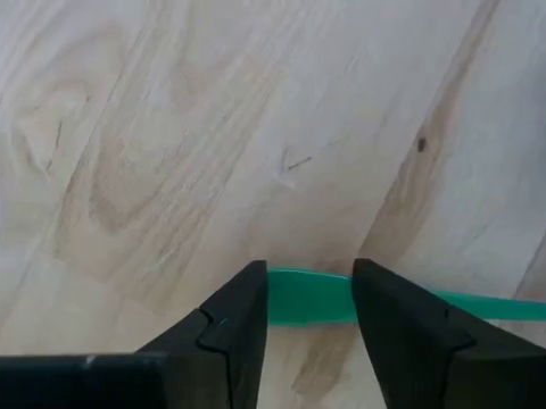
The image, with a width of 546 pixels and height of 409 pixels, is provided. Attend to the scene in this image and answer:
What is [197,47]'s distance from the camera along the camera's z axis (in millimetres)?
104

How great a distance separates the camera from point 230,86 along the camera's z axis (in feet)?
0.339

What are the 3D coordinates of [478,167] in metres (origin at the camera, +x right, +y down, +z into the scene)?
(0.052, -0.009, 0.093)

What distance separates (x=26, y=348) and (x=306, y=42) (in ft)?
0.421

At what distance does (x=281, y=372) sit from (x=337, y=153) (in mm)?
63

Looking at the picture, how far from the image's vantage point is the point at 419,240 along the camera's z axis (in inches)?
3.78

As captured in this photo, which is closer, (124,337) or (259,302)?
(259,302)

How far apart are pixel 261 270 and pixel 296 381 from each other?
0.035 metres

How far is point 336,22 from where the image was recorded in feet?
0.322

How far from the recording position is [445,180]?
0.310 ft

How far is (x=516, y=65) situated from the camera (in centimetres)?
9.3

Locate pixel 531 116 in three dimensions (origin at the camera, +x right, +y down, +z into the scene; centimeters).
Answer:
(6.6, -2.2, 9.2)

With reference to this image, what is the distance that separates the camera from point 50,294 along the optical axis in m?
0.115

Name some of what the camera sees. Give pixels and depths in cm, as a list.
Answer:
- green-handled utensil (305,298): 10.1 cm

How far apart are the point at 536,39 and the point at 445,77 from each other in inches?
0.93

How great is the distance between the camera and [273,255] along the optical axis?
10.5 centimetres

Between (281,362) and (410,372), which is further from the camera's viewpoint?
(281,362)
